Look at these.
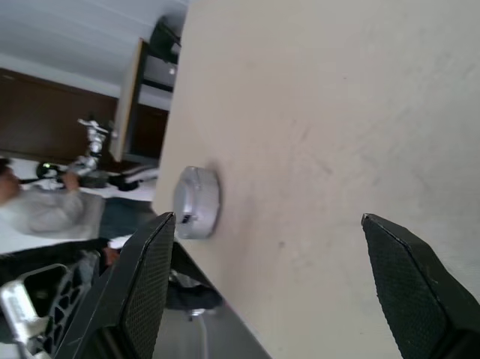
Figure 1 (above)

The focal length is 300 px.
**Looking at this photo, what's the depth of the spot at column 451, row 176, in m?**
Roughly 0.119 m

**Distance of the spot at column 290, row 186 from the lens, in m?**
Roughly 0.218 m

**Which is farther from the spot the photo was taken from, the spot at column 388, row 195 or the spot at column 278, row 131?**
The spot at column 278, row 131

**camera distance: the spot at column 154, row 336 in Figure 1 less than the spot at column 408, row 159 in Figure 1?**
Yes

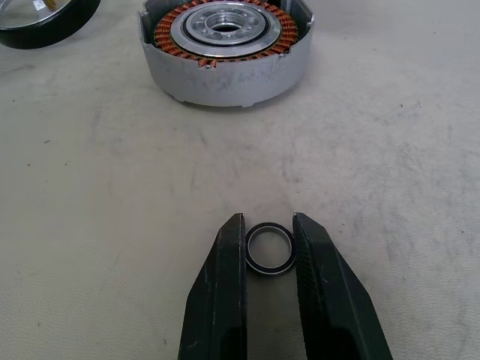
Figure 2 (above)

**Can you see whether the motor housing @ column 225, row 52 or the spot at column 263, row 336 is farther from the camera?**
The motor housing @ column 225, row 52

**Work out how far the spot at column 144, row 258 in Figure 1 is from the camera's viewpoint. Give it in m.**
Roughly 0.075 m

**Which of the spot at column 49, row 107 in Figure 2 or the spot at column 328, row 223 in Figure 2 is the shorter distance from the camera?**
The spot at column 328, row 223 in Figure 2

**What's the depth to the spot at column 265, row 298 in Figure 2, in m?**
Roughly 0.095 m

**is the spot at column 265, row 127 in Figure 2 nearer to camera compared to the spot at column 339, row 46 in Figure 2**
Yes

